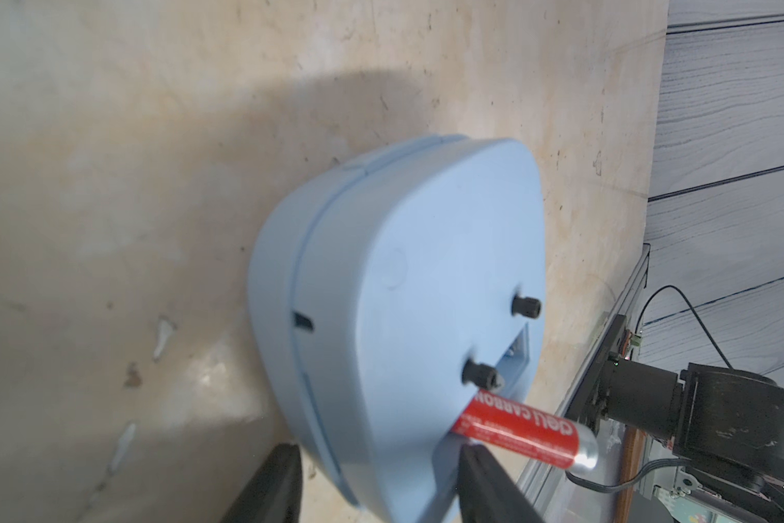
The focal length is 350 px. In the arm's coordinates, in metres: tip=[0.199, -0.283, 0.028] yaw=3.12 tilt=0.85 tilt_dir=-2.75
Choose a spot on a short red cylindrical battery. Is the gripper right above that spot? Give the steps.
Short red cylindrical battery: pixel (521, 431)
Where the gripper would land: (366, 452)
Error right in the picture ≈ 0.024 m
Error up in the picture ≈ 0.010 m
Picture right, in the arm's axes = (cos(yaw), sin(yaw)) = (cos(3.12), sin(3.12)) = (-1.000, 0.022)
Picture up, in the arm's axes = (-sin(yaw), cos(yaw)) = (-0.022, -1.000)
Move = error right · picture right + error up · picture up = 0.024 · (-1.000, 0.022) + 0.010 · (-0.022, -1.000) = (-0.024, -0.009) m
New position = tip + move = (0.199, -0.283) + (-0.024, -0.009) = (0.175, -0.292) m
Distance to move = √((-0.024)² + (-0.009)²) = 0.026 m
Lined up (within 0.02 m)? 0.026 ≥ 0.02, so no
